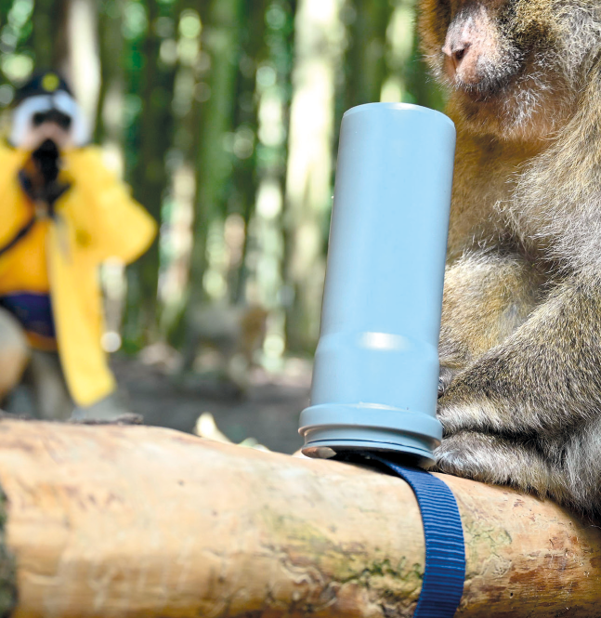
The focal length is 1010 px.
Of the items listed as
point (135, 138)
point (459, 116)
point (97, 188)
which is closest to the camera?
point (459, 116)

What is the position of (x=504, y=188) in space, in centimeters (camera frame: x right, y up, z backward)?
(54, 32, -266)

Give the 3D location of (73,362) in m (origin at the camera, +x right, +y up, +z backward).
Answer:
(-1.19, -0.28, -5.41)

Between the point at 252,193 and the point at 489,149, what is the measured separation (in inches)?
697

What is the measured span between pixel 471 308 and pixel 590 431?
0.55 m

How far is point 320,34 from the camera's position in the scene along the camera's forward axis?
1008cm

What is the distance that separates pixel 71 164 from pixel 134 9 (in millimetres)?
14552

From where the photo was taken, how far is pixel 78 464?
146cm

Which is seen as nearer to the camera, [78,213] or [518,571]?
[518,571]

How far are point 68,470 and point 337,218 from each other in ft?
2.57

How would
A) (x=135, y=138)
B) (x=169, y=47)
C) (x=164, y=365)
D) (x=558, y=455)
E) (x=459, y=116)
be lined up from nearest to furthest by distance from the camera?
(x=558, y=455), (x=459, y=116), (x=164, y=365), (x=169, y=47), (x=135, y=138)

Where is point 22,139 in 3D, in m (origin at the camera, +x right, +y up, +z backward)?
(-1.48, 0.90, -5.43)

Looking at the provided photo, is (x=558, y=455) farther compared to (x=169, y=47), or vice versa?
(x=169, y=47)

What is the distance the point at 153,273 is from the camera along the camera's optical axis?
1640 centimetres

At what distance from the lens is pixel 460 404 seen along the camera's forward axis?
7.56 feet

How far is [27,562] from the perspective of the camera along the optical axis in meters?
1.39

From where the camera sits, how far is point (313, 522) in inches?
64.1

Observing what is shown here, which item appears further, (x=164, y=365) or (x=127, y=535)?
(x=164, y=365)

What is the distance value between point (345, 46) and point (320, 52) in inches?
197

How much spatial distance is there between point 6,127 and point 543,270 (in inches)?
154

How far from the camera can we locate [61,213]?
551 centimetres

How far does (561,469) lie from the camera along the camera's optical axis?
2.23 meters

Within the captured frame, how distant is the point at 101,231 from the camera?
5.57 metres
